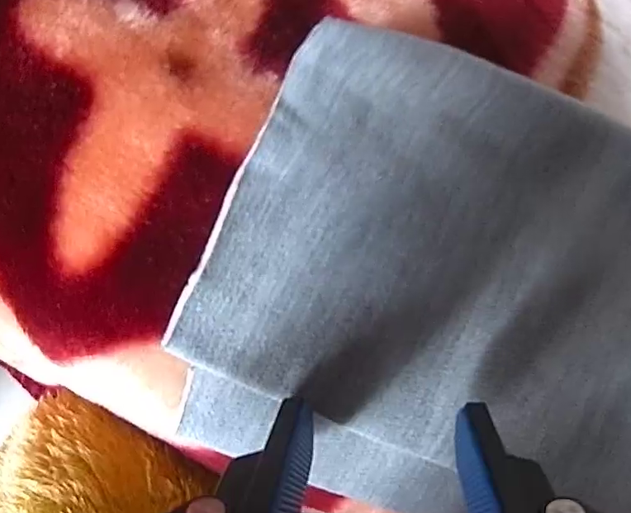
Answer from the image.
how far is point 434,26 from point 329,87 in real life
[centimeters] 6.9
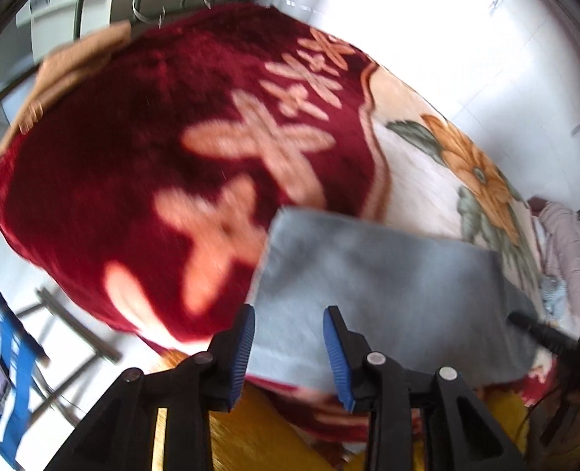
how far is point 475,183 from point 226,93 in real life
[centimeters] 65.7
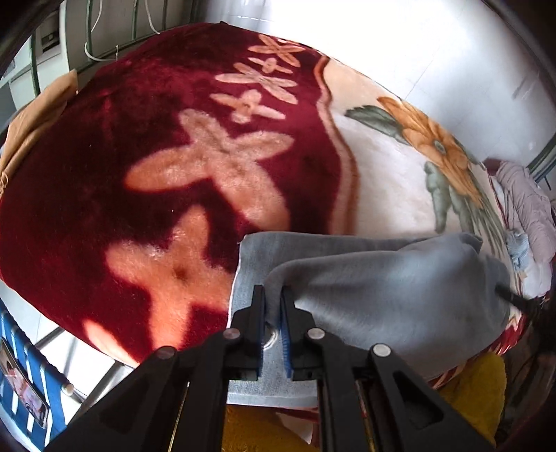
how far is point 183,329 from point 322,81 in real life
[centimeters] 54.7
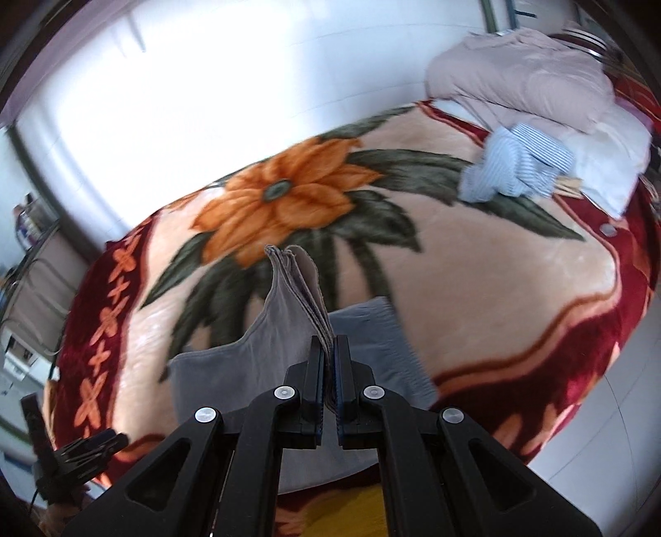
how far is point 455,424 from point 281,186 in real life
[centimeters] 61.6
